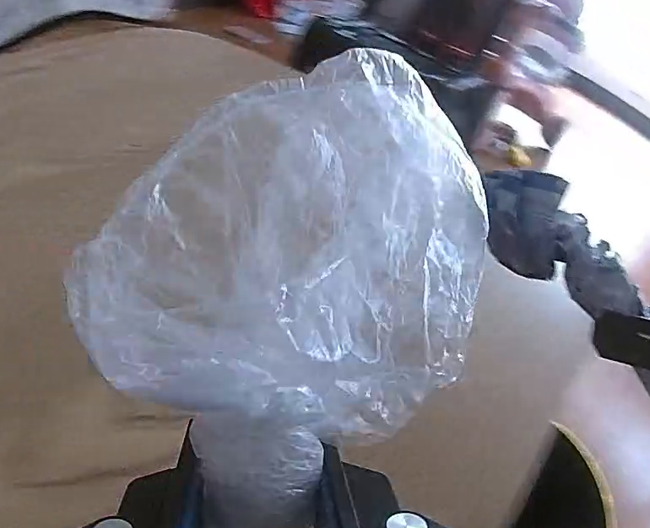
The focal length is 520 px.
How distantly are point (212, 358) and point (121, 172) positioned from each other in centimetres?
24.5

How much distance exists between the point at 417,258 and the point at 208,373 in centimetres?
5.2

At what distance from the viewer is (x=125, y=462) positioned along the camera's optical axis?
176 mm

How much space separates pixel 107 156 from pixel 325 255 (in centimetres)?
25.9

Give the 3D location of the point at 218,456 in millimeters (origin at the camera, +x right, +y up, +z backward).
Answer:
(-20, -37, -92)

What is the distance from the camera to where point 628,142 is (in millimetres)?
2433

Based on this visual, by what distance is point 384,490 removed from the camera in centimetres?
8.9

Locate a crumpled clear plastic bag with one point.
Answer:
(293, 255)

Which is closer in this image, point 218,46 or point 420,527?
point 420,527

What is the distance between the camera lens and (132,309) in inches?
3.80

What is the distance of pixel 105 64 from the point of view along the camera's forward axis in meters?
0.410

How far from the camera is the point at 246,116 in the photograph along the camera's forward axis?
11.4 cm

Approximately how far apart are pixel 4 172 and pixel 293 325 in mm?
270

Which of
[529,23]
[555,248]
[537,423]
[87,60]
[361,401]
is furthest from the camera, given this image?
[529,23]

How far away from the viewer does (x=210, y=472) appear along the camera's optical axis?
0.092 metres

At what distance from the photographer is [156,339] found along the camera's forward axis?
9.4cm

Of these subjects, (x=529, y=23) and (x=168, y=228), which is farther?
(x=529, y=23)

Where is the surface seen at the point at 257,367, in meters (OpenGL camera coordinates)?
(-0.013, -0.019, -0.095)
